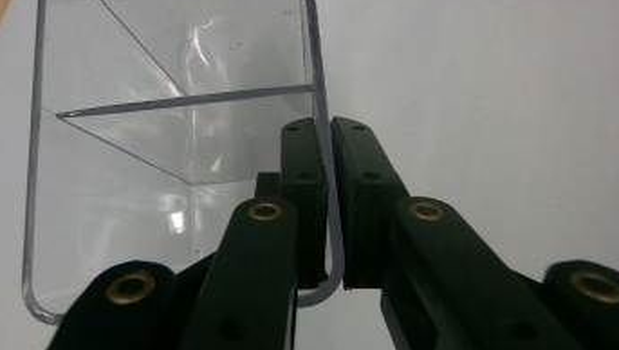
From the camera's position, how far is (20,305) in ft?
0.72

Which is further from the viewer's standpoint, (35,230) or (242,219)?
(35,230)

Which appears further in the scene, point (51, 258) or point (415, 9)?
point (415, 9)

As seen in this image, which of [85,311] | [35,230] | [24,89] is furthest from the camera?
[24,89]

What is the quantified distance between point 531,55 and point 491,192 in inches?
3.11

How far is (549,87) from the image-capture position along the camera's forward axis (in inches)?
8.14

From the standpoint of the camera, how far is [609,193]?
19.2cm

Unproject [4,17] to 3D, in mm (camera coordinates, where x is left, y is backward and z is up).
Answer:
(218, -267, 113)

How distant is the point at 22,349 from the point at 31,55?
0.19 metres

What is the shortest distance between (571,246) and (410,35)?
0.446 ft

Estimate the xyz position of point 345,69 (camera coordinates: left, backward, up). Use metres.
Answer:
(-0.021, -0.225, 0.061)

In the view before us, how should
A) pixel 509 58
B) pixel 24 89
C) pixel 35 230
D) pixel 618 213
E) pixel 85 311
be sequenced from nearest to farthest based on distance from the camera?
pixel 85 311, pixel 35 230, pixel 618 213, pixel 509 58, pixel 24 89

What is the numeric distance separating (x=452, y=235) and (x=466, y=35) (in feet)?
0.61

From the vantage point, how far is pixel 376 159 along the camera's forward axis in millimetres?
88

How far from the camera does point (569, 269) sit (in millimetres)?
62

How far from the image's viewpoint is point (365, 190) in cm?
8.0

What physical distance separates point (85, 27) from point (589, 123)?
230 mm

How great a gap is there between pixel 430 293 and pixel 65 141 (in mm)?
107

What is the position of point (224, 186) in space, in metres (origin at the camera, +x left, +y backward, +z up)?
(0.042, -0.191, -0.006)

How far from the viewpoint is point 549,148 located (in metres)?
0.20

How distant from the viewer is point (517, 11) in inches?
8.60

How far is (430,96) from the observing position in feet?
0.70

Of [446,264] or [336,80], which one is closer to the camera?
[446,264]
